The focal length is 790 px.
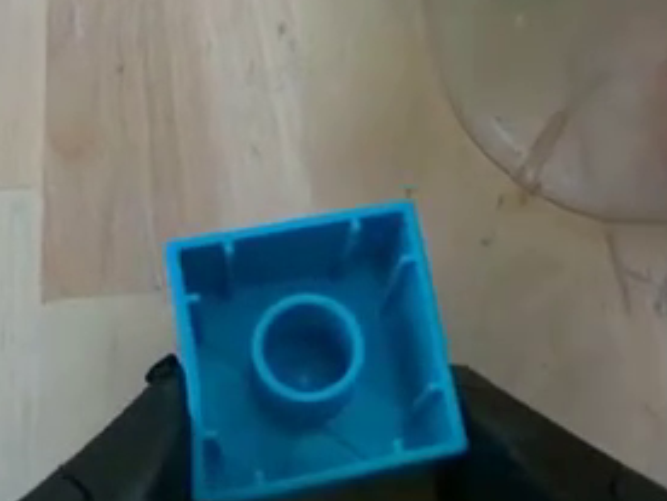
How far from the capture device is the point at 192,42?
0.134 meters

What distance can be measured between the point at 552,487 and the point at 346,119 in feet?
0.240

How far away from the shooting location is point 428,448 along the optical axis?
0.303ft

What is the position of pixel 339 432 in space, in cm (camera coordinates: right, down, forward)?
(0.1, 2.2, 9.7)

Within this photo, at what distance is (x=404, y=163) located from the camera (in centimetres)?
12.7

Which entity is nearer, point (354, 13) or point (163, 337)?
point (163, 337)

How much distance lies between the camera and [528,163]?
0.128 metres

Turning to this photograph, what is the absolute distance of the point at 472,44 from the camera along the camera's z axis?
136 mm

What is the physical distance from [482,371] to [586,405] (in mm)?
15

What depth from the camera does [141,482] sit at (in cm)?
7.0

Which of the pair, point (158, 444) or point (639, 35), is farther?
point (639, 35)

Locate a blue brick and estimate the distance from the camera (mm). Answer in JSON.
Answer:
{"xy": [310, 354], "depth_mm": 100}

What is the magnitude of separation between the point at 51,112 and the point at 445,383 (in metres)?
0.080

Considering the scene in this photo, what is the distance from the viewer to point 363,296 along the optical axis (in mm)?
104

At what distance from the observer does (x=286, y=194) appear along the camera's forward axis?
12.4 cm

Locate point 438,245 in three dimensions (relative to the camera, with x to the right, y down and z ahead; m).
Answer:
(0.016, -0.001, 0.122)

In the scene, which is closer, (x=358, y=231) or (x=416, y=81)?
(x=358, y=231)
